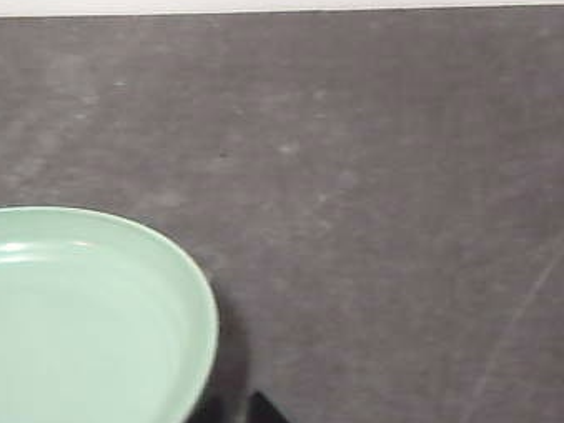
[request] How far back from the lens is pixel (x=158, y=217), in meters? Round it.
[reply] 0.40 m
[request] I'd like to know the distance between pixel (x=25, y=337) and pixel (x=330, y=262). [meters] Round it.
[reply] 0.14 m
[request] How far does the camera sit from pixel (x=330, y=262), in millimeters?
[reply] 361 mm
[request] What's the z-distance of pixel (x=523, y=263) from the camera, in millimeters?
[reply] 356 mm
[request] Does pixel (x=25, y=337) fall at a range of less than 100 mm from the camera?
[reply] no
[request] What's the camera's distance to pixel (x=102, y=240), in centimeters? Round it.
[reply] 35 cm
